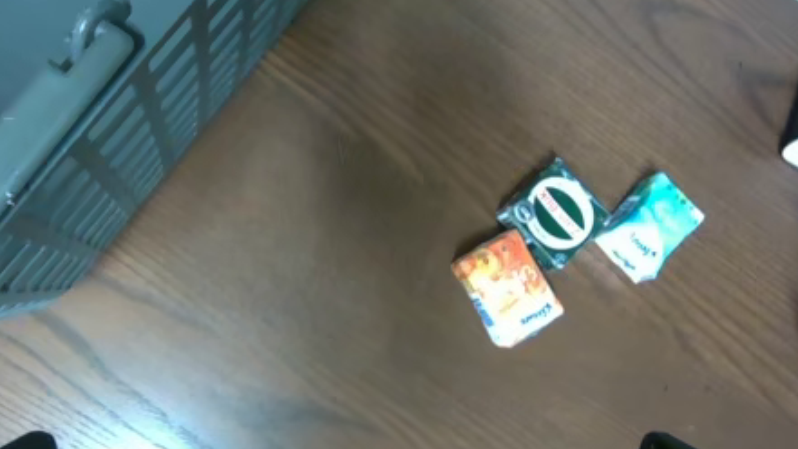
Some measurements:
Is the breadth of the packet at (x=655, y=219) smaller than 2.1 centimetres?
No.
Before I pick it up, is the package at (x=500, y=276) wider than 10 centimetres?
No.
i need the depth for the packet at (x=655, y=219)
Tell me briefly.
Roughly 45 centimetres.
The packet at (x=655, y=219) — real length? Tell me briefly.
7 centimetres, roughly.
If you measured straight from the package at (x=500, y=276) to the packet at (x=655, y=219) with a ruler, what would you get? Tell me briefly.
About 14 centimetres apart.
